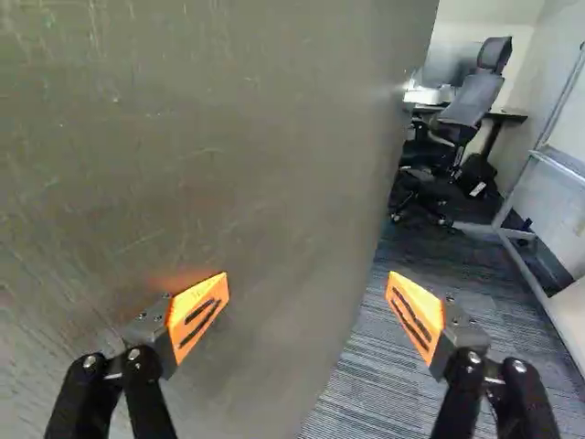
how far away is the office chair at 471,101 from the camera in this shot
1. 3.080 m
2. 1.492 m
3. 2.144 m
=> 2. 1.492 m
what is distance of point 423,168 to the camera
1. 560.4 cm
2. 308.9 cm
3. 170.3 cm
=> 3. 170.3 cm
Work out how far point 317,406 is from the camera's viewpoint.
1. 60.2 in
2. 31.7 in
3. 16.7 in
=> 2. 31.7 in
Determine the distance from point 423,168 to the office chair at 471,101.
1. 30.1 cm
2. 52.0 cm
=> 2. 52.0 cm
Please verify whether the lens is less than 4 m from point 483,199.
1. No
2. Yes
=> 2. Yes
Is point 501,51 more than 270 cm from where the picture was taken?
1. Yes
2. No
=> 2. No
